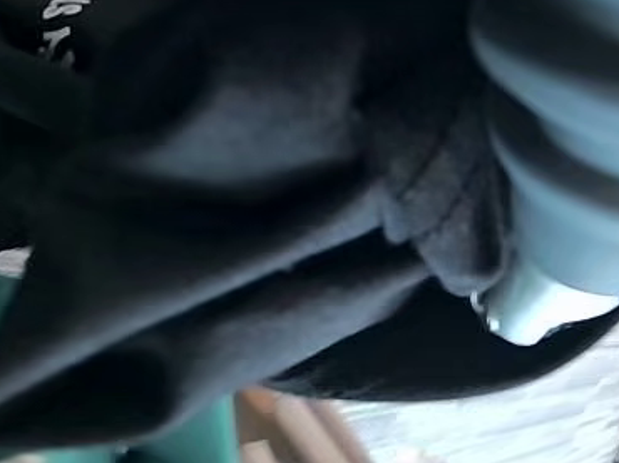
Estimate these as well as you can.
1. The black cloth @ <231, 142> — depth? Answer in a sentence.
Seen from the camera, the black cloth @ <231, 142> lies at a depth of 0.085 metres.
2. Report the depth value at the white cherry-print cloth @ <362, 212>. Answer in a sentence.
I can't see the white cherry-print cloth here.
